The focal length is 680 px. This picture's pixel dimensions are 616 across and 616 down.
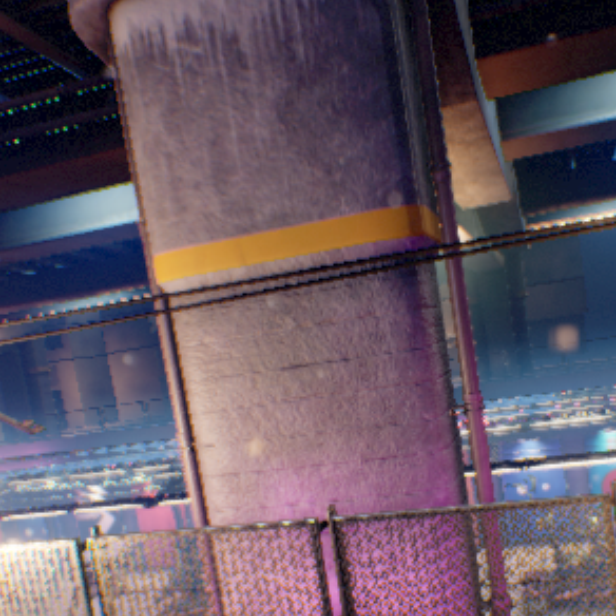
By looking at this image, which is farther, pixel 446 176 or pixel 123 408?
pixel 123 408

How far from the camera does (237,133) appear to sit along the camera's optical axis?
25.9 ft

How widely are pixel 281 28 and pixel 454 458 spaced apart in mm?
5082

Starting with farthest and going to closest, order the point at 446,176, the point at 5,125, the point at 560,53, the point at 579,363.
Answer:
the point at 579,363, the point at 5,125, the point at 560,53, the point at 446,176

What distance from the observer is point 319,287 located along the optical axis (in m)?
7.62

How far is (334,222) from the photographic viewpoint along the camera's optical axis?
7499mm

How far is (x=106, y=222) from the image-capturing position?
783 inches

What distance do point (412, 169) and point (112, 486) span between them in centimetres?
3037

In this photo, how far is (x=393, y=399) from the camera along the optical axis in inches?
288

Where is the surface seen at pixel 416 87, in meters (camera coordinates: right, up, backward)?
(1.32, 2.51, -8.18)

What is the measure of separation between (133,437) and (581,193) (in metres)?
23.2

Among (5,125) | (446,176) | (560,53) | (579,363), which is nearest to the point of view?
(446,176)

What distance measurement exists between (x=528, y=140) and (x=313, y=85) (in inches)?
401

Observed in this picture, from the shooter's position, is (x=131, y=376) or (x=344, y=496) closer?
(x=344, y=496)

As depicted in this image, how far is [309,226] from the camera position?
760 centimetres

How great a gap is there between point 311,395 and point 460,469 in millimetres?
2111

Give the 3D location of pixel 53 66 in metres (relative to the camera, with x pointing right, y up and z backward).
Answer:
(-4.37, 4.15, -13.34)

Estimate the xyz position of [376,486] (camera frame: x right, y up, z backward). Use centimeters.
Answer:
(80, -203, -737)

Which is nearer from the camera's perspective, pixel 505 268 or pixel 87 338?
pixel 505 268

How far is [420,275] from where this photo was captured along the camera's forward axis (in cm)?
741

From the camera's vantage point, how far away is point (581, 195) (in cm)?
2587

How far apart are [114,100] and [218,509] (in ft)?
27.5

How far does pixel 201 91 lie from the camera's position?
26.4 feet
